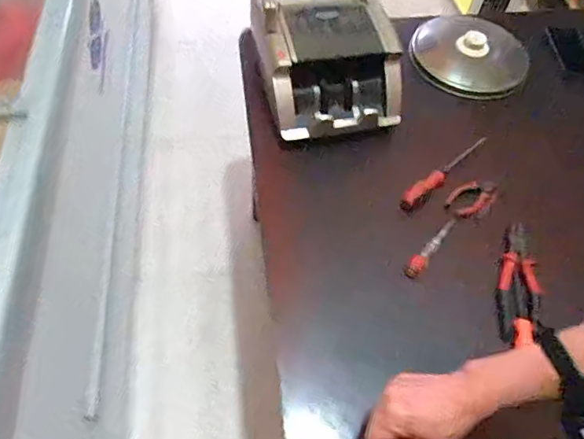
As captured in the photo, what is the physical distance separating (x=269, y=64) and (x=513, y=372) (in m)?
0.599

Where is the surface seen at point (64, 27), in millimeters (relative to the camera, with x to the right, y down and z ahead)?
(-496, -420, 1021)

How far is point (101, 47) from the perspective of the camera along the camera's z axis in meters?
1.225

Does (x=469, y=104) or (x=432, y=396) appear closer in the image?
(x=432, y=396)

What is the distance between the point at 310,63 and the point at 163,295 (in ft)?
2.961

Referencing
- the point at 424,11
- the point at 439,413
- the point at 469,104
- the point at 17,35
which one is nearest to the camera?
the point at 439,413

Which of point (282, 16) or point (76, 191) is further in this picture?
point (76, 191)

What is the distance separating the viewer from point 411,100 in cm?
91.9

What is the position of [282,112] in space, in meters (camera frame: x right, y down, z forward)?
(-0.018, -0.197, 0.870)

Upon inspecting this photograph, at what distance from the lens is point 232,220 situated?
5.641 ft

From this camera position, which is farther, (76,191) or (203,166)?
(203,166)

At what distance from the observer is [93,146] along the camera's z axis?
1.368 m

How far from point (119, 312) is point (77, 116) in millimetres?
555

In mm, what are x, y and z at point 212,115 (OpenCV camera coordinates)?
(-306, -402, 1826)

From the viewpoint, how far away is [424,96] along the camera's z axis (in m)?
0.920

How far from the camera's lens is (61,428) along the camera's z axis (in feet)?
4.015

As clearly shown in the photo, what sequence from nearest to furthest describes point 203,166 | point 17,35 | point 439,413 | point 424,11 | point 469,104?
1. point 439,413
2. point 469,104
3. point 17,35
4. point 203,166
5. point 424,11

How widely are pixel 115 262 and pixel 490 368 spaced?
4.004 ft

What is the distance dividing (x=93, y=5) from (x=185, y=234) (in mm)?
745

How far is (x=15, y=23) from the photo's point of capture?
1.216 m

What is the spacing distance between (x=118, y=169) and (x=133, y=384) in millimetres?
619

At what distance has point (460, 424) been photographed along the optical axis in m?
0.511

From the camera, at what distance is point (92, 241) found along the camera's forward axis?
142.5 centimetres
